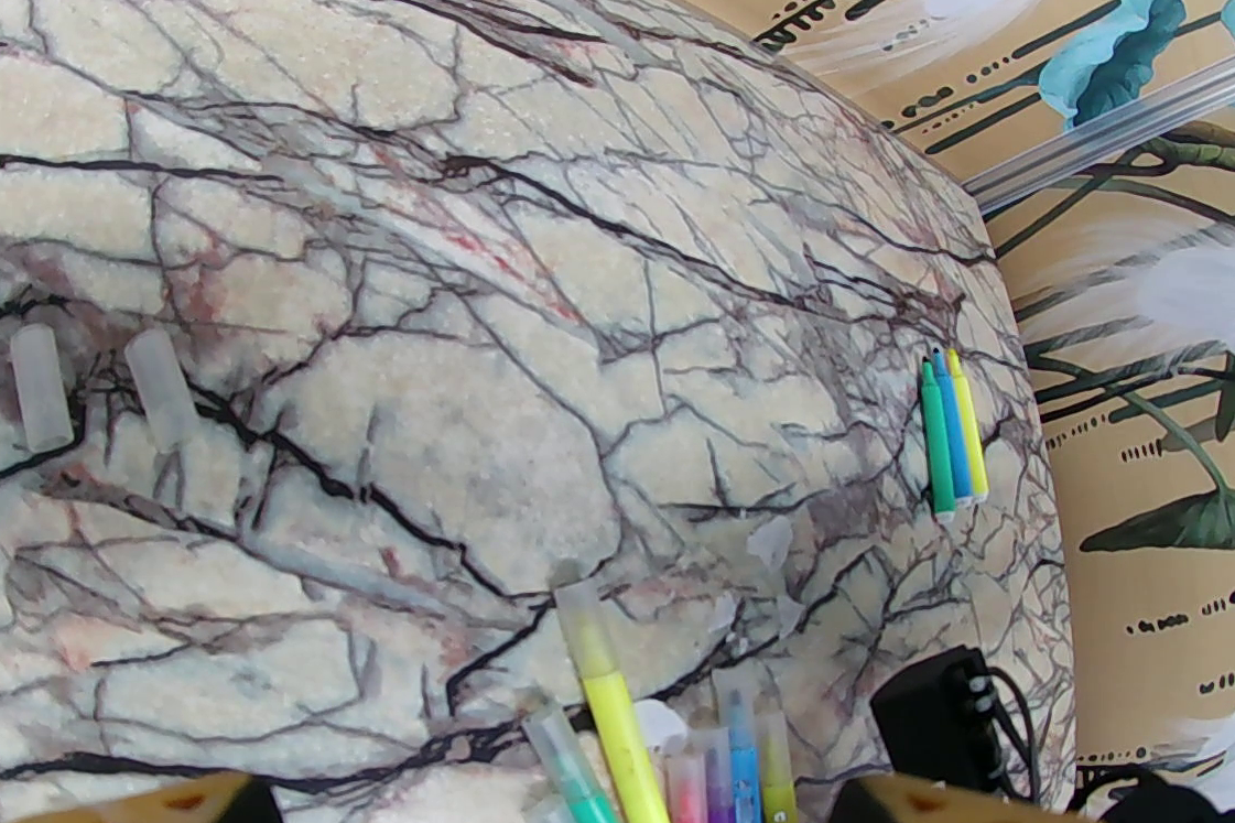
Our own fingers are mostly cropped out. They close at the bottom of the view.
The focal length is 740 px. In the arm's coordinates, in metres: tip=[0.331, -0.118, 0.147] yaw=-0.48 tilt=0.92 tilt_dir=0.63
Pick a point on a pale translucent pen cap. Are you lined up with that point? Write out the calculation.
Pale translucent pen cap: at (581, 607)
Where the gripper would land, going straight down: (287, 732)
Offset right in the image: about 0.105 m
Offset up in the image: about 0.047 m
Image right, in the arm's axes = (cos(yaw), sin(yaw)) = (cos(-0.48), sin(-0.48)) = (0.887, -0.462)
Image up, in the arm's axes = (-sin(yaw), cos(yaw)) = (0.462, 0.887)
Move = offset right * image right + offset up * image up = 0.105 * (0.887, -0.462) + 0.047 * (0.462, 0.887) = (0.115, -0.007) m
Goal = tip + move = (0.331, -0.118) + (0.115, -0.007) = (0.446, -0.125) m
Distance to move = sqrt(0.115^2 + (-0.007)^2) = 0.115 m
Lined up (within 0.02 m)? 0.115 >= 0.02, so no
